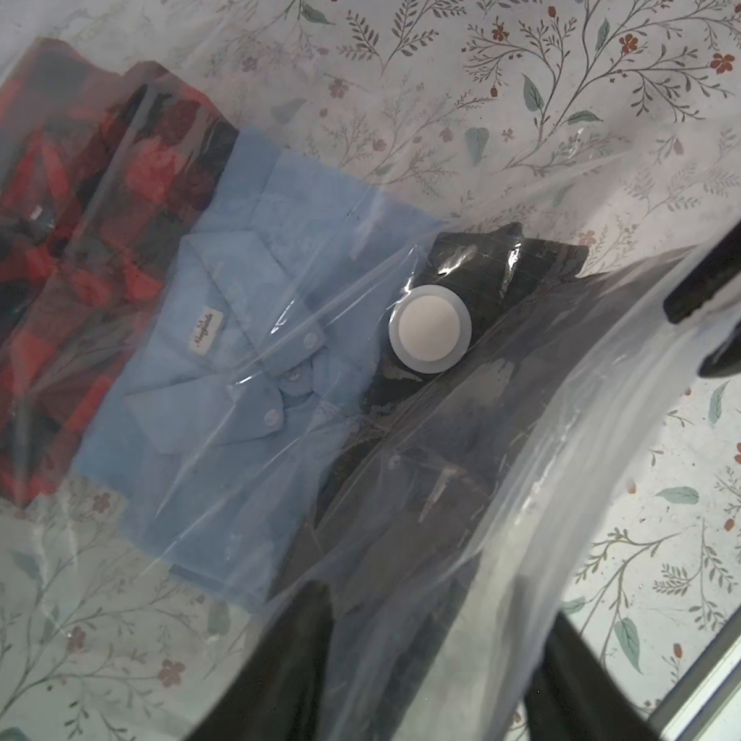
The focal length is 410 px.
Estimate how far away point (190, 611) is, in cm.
29.9
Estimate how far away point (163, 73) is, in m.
0.347
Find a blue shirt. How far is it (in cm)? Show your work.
Position in the image: (223, 425)
Opposite edges: (155, 321), (356, 421)
Size in the image = sqrt((356 - 155)^2 + (421 - 321)^2) = 225 px
True size ≈ 16.8 cm
Depth = focal length * true size / size in the image = 410 * 16.8 / 225 = 30.6 cm
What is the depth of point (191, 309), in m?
0.314
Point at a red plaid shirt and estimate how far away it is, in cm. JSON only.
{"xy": [66, 202], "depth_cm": 31.9}
